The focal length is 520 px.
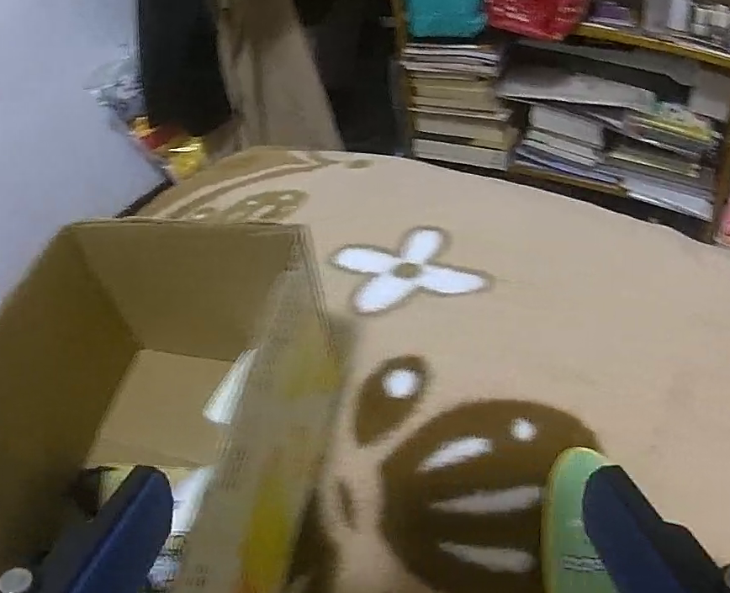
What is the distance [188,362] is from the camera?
313 millimetres

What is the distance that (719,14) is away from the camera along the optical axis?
2.258ft

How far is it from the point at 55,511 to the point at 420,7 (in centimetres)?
96.5

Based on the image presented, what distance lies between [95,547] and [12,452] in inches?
7.75

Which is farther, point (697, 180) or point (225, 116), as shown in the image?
point (225, 116)

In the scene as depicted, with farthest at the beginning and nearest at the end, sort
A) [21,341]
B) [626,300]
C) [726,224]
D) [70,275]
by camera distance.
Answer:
1. [726,224]
2. [626,300]
3. [70,275]
4. [21,341]

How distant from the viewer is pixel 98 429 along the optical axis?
0.281 meters

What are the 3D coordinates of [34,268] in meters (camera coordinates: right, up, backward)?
(-0.169, 0.016, -0.228)

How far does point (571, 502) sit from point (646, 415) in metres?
0.075

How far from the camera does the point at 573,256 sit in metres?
0.352

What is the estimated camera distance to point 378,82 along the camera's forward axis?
109.1 centimetres

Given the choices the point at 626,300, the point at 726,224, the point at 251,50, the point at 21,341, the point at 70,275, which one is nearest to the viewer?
the point at 21,341

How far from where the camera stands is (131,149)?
117.9 centimetres

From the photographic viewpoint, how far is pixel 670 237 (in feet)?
1.184

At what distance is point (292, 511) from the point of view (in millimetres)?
218

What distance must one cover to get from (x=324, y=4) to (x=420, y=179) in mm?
768

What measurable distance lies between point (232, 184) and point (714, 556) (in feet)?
1.695

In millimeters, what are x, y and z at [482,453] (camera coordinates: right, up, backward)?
(59, -79, -250)

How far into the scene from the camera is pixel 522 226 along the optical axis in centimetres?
38.7

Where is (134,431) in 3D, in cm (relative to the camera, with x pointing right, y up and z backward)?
(-13.8, -7.9, -28.1)

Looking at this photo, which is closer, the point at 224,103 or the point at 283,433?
the point at 283,433

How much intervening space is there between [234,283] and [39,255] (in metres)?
0.108

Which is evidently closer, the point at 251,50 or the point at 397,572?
the point at 397,572
